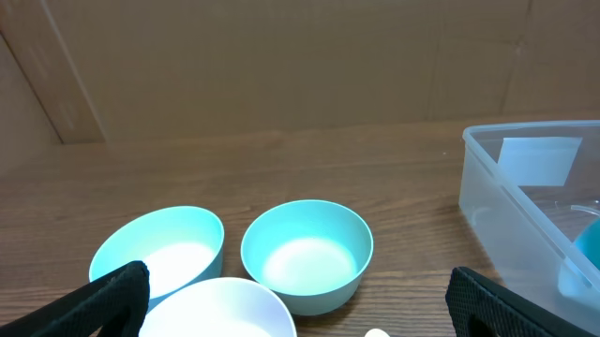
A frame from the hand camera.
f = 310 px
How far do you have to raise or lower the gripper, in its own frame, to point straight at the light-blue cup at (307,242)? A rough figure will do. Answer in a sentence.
It's 15 centimeters down in the gripper's frame.
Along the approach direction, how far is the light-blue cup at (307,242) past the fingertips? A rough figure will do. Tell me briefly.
19 centimeters.
